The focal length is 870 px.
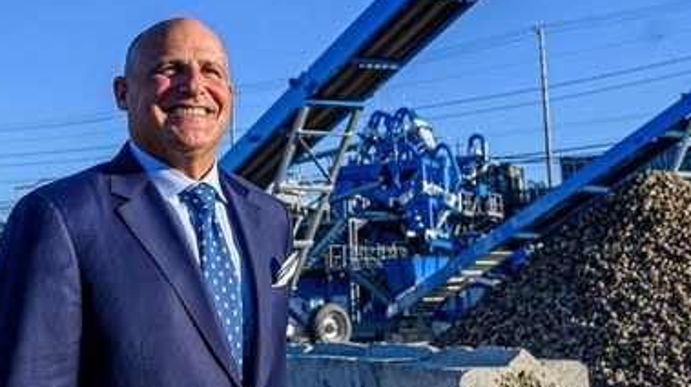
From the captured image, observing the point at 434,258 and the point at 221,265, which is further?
the point at 434,258

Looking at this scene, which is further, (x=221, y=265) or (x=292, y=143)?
(x=292, y=143)

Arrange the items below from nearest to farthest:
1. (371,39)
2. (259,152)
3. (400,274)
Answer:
(371,39) → (259,152) → (400,274)

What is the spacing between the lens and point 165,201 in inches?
68.2

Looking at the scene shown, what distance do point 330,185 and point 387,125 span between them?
5189 mm

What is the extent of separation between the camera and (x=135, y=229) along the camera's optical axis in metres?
1.65

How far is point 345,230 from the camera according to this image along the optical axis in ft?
55.4

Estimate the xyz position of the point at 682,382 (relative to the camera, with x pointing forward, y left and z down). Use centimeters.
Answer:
(535, -215, 121)

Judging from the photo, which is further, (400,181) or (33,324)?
(400,181)

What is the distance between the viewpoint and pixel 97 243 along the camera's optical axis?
161 cm

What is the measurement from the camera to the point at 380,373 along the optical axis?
3.72m

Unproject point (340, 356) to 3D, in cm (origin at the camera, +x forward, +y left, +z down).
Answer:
(440, 2, 82)

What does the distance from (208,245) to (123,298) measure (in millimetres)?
221

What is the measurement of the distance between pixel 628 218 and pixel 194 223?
21.7 feet

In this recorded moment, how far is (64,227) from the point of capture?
5.22 ft

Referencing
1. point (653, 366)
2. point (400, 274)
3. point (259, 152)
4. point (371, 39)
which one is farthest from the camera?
point (400, 274)

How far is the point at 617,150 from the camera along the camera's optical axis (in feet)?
47.4

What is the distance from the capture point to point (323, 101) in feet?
40.3

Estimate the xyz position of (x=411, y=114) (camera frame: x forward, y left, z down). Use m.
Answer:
(17.66, -1.35, -1.61)

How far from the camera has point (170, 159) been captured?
178 cm

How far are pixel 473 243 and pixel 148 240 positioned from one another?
1451 cm

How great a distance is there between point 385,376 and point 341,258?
1310 centimetres

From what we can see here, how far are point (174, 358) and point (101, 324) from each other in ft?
0.45
